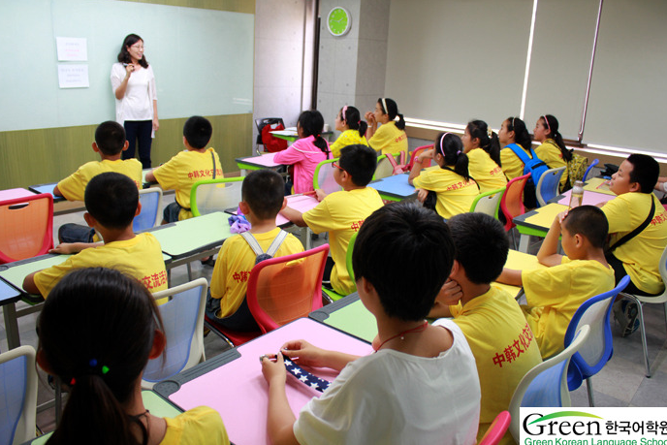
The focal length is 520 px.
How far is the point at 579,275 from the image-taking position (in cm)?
209

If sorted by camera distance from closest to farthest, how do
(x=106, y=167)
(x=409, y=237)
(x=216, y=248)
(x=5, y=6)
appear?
1. (x=409, y=237)
2. (x=216, y=248)
3. (x=106, y=167)
4. (x=5, y=6)

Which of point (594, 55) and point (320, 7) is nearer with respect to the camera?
point (594, 55)

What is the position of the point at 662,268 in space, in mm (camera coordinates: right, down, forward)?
(1819, 252, 2882)

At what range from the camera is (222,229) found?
290 cm

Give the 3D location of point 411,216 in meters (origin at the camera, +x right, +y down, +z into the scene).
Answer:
(0.17, -0.01, 1.12)

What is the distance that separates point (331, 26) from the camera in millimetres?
7822

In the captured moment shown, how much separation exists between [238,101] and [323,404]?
648 centimetres

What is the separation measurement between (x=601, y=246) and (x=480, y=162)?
234cm

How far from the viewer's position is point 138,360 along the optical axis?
0.92m

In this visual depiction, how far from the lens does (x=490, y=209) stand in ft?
12.4

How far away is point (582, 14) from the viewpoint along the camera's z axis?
255 inches

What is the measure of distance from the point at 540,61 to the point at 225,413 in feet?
22.3

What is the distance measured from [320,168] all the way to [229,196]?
964 millimetres

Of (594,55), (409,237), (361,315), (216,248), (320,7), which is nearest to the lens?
(409,237)

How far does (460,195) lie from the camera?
3.94m

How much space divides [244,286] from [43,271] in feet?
2.54

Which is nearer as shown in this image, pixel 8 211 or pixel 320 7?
pixel 8 211

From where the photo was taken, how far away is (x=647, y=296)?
3057 millimetres

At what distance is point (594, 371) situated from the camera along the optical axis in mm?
2169

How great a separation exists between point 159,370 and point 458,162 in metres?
2.74

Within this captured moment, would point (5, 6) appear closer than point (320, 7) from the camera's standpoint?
Yes

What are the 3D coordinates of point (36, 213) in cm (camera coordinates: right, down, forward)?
(-170, -5, 300)
